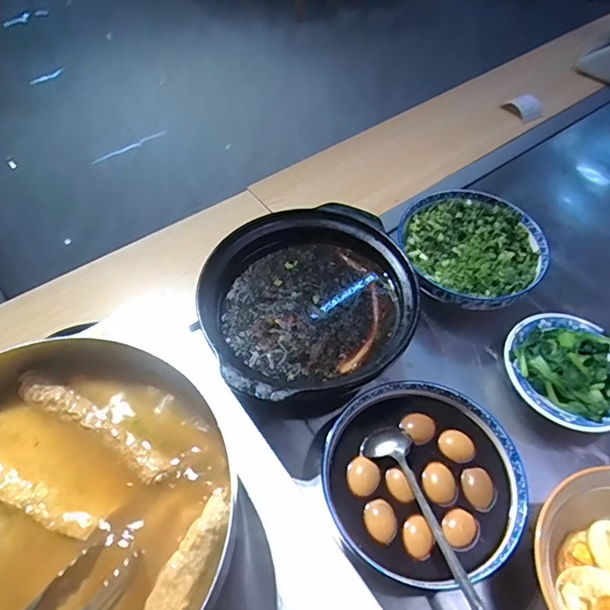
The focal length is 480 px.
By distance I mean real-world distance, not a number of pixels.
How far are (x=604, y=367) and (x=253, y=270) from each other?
0.483 m

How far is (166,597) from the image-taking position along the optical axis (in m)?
0.358

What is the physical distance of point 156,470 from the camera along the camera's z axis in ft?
1.355

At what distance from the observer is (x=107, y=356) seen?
44.9 centimetres

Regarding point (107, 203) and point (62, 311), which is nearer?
point (62, 311)

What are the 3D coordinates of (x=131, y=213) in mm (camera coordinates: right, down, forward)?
(-677, -359, 1883)

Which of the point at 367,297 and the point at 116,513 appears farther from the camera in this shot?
the point at 367,297

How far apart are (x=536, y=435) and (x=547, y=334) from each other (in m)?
0.139

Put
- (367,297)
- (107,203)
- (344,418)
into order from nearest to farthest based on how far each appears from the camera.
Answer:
1. (344,418)
2. (367,297)
3. (107,203)

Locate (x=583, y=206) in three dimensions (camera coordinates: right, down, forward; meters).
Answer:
(0.482, -0.170, 0.835)

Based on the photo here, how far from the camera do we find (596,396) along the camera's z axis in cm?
60.0

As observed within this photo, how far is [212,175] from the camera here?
214.2 centimetres

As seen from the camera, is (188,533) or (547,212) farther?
(547,212)

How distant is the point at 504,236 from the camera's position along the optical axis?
73.9 cm

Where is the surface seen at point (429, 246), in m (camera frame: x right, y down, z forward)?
(0.195, -0.091, 0.751)

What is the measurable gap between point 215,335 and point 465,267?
0.387 meters

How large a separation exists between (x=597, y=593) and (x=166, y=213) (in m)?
1.715

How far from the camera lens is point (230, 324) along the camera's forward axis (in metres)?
0.638

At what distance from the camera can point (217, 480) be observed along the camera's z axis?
412 mm

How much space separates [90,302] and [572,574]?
0.697 m

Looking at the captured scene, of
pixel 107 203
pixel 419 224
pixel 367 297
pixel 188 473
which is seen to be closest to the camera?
pixel 188 473

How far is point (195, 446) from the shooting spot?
1.394 feet

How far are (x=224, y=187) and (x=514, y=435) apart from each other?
5.894 ft
